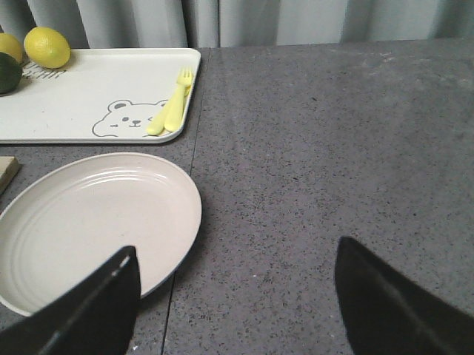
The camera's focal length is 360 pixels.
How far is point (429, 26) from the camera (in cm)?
66.6
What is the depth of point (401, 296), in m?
0.079
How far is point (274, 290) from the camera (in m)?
0.314
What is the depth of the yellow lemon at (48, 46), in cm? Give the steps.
True size ≈ 6.2 cm
Opposite edges: (34, 61), (60, 34)
Size in pixels = √((60 − 34)² + (61 − 34)²) = 37 px
Distance from the camera = focal length × true size ÷ size in pixels = 360 × 6.2 ÷ 37 = 60.3 cm
